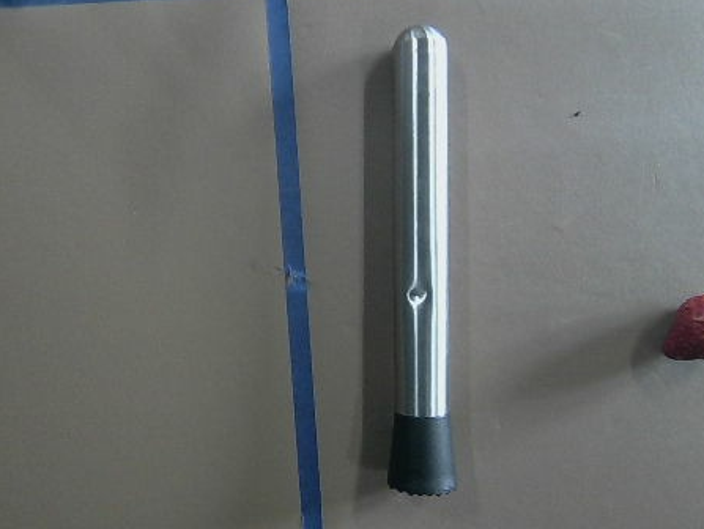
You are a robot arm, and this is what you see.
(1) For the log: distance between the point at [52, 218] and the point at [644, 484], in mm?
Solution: 313 millimeters
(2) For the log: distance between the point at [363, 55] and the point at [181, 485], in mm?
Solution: 219 millimeters
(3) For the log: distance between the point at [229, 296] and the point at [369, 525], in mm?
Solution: 131 millimeters
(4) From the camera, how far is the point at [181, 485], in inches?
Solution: 13.4 inches
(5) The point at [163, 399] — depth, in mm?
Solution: 338 millimeters
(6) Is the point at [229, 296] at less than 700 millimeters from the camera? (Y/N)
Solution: Y
